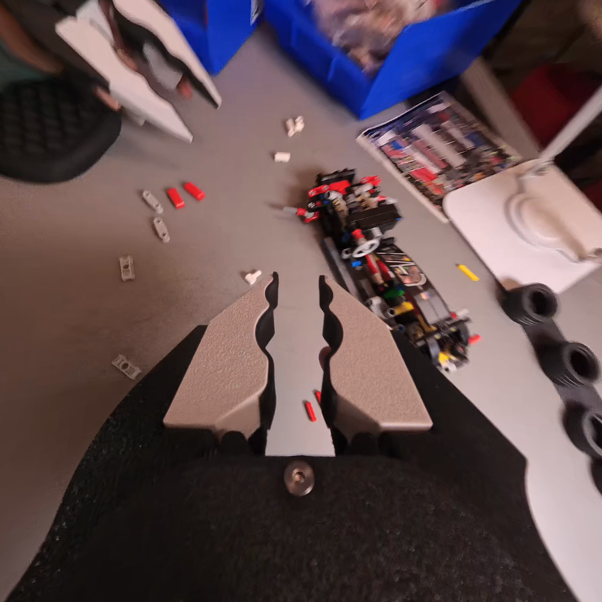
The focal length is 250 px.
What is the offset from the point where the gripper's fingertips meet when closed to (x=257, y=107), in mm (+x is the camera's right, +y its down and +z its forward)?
(-56, -235, 173)

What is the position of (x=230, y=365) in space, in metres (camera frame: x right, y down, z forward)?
(-0.022, 0.020, 0.079)

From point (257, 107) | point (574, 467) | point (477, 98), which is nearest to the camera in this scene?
point (574, 467)

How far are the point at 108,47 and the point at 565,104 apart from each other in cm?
214.1

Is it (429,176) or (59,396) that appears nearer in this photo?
(59,396)

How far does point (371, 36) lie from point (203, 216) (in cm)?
30.3

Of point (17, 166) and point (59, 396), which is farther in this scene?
point (17, 166)

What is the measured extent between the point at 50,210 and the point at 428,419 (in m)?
0.34

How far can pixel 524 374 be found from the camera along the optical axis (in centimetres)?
25.5

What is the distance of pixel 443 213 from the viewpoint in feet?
1.03

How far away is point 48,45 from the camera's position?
0.595 ft

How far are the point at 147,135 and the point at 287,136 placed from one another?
161mm

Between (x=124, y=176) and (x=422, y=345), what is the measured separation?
12.88 inches

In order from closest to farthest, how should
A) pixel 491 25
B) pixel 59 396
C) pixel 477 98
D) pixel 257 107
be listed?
pixel 59 396, pixel 257 107, pixel 491 25, pixel 477 98

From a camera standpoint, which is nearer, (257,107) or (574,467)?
(574,467)

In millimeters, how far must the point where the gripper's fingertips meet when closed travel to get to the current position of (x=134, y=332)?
157

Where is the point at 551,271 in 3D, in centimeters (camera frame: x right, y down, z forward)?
(30.0, -3.5, 30.3)

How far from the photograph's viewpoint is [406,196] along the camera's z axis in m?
0.31

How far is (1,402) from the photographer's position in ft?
0.59

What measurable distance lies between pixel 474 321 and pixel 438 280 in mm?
56

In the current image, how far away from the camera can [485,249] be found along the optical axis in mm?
299

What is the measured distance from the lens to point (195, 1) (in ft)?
1.26

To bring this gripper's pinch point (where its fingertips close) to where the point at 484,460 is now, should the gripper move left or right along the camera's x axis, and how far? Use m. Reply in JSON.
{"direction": "right", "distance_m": 0.041}

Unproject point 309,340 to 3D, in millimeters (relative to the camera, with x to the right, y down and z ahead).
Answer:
(8, 37, 233)

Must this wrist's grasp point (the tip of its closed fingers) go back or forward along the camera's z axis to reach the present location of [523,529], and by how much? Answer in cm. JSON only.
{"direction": "back", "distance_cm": 10.6}

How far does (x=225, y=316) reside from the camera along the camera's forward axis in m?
0.10

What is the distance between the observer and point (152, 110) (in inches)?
8.48
